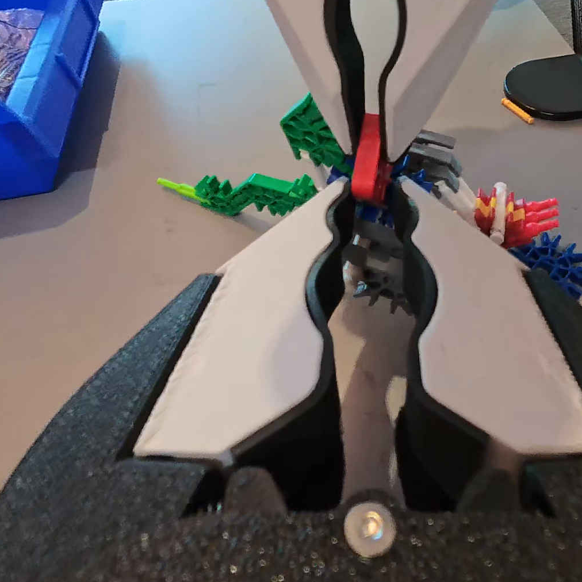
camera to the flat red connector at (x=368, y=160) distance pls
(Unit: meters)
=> 0.119 meters
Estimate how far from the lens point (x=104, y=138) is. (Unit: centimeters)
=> 30.1 centimeters
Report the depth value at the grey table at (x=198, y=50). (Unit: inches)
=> 13.5 inches
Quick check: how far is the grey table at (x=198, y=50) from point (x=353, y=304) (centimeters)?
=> 24.7 centimeters
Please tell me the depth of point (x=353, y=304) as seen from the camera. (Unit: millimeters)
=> 210 millimeters
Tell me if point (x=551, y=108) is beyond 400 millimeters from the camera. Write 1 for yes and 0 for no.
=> 0
